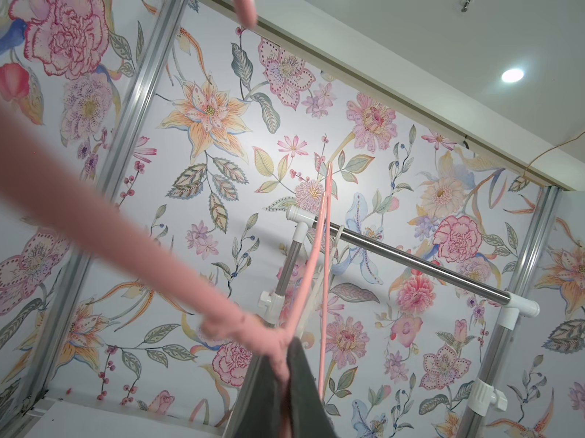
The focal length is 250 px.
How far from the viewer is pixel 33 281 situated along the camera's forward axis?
45.3cm

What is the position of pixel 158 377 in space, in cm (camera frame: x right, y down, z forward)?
(-34.4, 38.0, 62.5)

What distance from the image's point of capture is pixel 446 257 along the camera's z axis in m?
0.791

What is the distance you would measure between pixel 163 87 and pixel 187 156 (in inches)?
6.34

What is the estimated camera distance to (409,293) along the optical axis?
77.3 cm

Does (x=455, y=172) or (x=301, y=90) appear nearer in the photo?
(x=301, y=90)

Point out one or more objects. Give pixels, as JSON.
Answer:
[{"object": "white ceiling", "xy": [431, 46]}, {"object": "round recessed light", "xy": [512, 75]}]

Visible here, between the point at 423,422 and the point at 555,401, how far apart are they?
1.128 ft

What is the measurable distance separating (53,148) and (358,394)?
926 mm

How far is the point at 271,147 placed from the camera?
0.648 metres

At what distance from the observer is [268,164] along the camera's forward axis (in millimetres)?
650

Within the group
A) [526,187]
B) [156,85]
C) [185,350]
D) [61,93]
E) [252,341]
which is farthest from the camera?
[526,187]

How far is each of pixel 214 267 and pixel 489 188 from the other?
877 millimetres

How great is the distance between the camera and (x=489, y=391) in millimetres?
447

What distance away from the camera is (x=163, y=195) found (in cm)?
59.8

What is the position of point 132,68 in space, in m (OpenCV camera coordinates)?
(-0.343, -0.302, 0.509)

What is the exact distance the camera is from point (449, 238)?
2.590 ft

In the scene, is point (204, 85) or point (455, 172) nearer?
point (204, 85)
